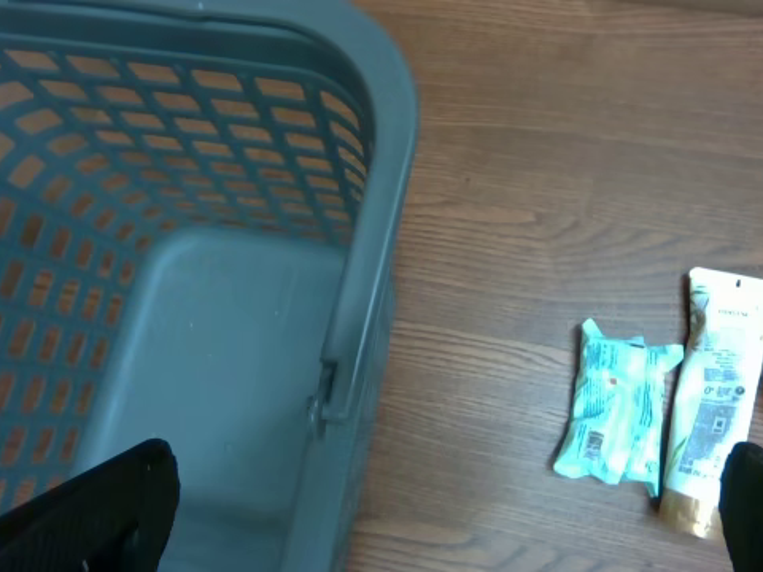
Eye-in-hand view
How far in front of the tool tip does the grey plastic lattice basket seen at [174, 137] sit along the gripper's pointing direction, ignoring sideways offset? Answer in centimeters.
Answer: 25.9
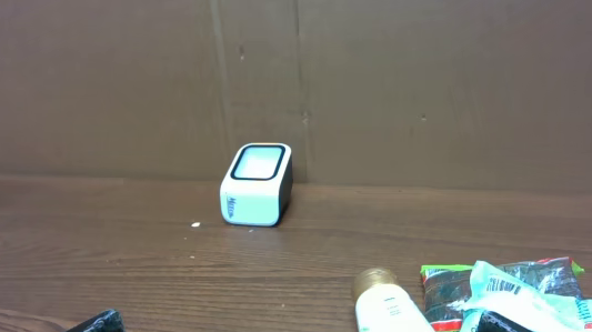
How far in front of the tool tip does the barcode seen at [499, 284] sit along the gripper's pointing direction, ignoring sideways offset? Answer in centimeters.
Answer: 15.5
